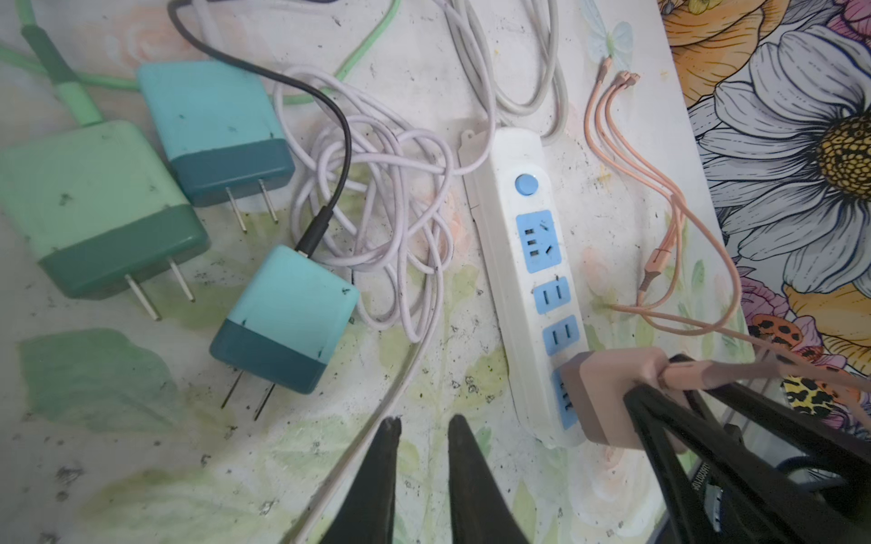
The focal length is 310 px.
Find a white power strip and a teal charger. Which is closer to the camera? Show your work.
White power strip: pixel (509, 193), depth ≈ 18.5 cm
Teal charger: pixel (276, 338), depth ≈ 11.5 cm
Comparison: 11.5 < 18.5
Closer to the camera: teal charger
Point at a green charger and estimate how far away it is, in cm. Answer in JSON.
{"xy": [98, 208], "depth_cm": 9.6}
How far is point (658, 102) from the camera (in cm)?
37.6
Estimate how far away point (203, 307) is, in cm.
12.7
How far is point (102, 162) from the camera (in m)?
0.10
